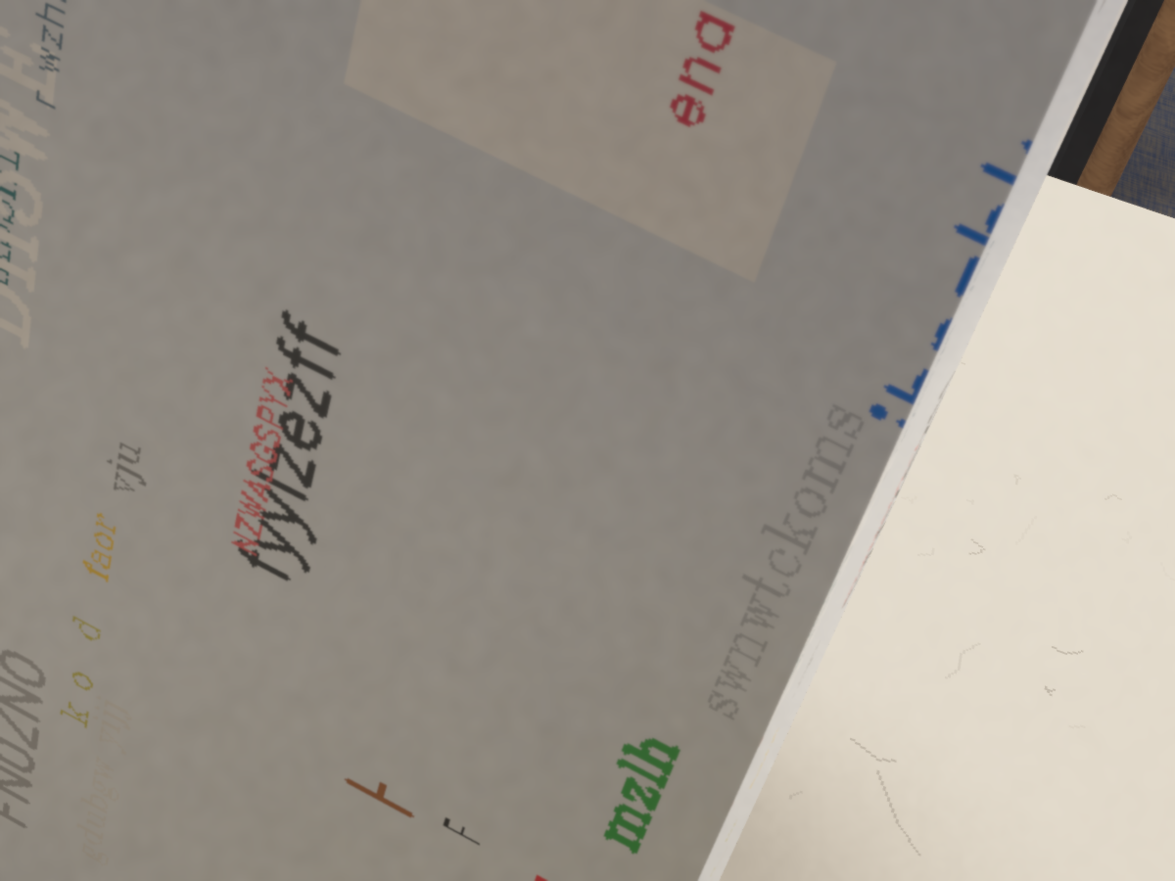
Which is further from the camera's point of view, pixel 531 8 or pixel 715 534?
pixel 715 534

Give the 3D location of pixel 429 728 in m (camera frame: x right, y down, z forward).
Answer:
(-0.021, 0.038, 0.309)

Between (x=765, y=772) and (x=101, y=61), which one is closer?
(x=101, y=61)

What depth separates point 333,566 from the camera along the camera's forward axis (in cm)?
29.9

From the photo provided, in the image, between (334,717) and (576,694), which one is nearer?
(576,694)

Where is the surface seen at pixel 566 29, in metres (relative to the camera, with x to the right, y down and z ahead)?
(-0.002, -0.042, 0.238)

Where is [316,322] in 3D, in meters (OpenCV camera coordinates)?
(-0.032, -0.014, 0.276)

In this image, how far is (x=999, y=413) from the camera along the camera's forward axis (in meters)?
0.557

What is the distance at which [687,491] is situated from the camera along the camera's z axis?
26.6 centimetres

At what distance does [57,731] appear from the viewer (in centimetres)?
34.5

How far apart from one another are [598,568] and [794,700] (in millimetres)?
54

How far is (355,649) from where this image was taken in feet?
1.004

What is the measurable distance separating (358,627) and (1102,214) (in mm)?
379

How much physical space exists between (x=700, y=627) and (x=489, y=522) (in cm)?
2.9

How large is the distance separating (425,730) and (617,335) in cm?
7.6

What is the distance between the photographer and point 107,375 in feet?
0.974

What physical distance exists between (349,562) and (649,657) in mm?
42

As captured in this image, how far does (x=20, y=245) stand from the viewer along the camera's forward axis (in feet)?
0.952

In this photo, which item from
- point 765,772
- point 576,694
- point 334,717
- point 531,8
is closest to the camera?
point 531,8

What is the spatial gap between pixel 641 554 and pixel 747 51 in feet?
0.227

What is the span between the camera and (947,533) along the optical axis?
0.521 metres

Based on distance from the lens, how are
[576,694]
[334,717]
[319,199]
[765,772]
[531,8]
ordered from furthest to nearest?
[765,772]
[334,717]
[576,694]
[319,199]
[531,8]

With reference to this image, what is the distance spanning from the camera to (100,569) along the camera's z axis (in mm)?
319
